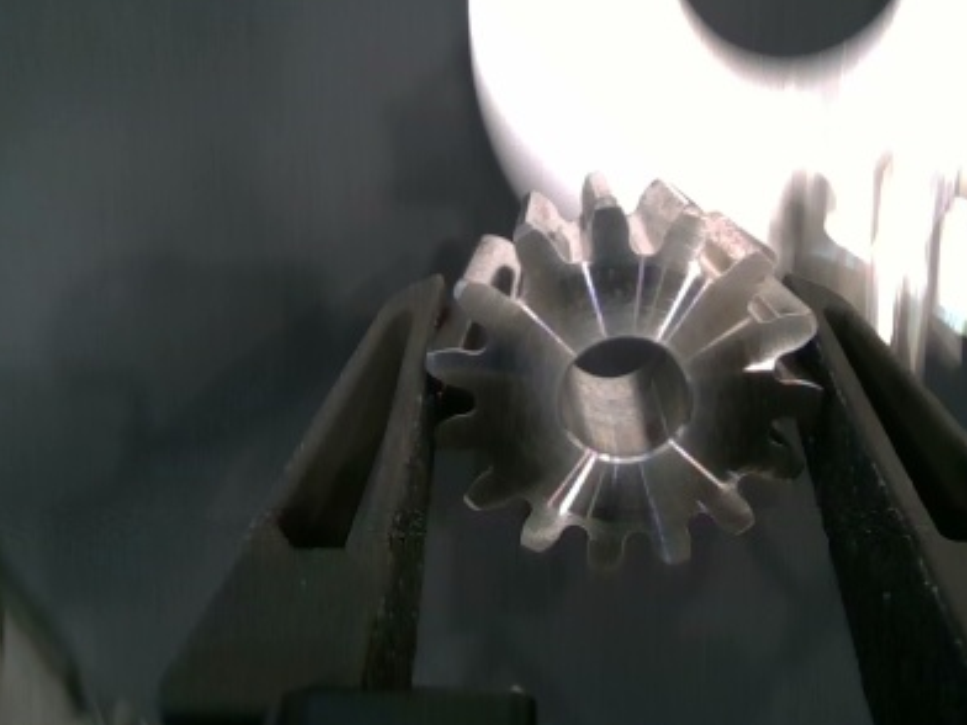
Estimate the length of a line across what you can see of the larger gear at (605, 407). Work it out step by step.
Actual span: about 4.8 cm
Endpoints: (527, 546), (714, 216)
Apparent span = sqrt((714 - 527)^2 + (546 - 216)^2) = 379 px
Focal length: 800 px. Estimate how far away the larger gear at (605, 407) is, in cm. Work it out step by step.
Depth = focal length * actual span / apparent span = 800 * 4.8 / 379 = 10.1 cm
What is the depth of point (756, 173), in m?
0.18
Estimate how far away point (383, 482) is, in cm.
8.4
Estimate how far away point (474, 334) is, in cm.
10.4
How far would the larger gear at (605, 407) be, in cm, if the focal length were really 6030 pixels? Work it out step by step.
Depth = focal length * actual span / apparent span = 6030 * 4.8 / 379 = 76.4 cm
